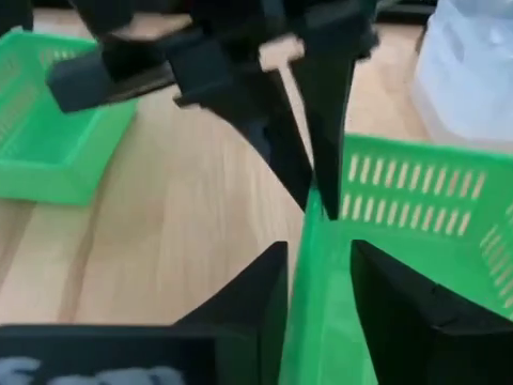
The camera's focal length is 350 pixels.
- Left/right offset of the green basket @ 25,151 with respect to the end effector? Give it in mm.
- 228 millimeters left, approximately.
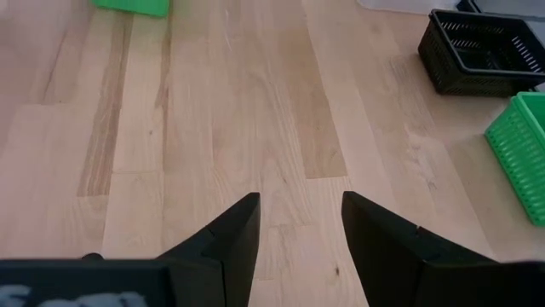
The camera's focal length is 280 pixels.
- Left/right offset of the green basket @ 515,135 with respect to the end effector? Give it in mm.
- 264 millimeters right, approximately.
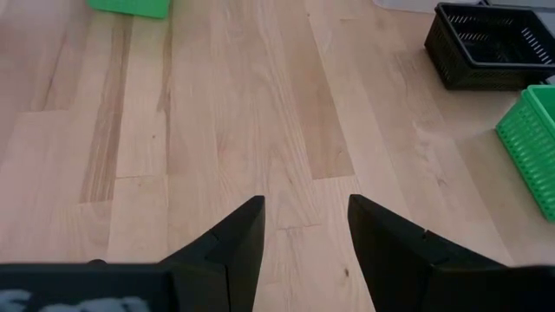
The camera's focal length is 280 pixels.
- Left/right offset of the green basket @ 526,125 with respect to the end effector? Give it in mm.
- 264 millimeters right, approximately.
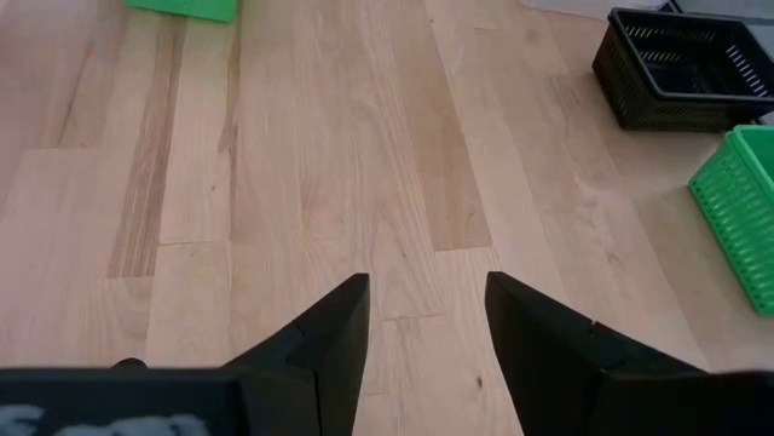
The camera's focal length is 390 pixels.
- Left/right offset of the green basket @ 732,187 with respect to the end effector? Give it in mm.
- 264 millimeters right, approximately.
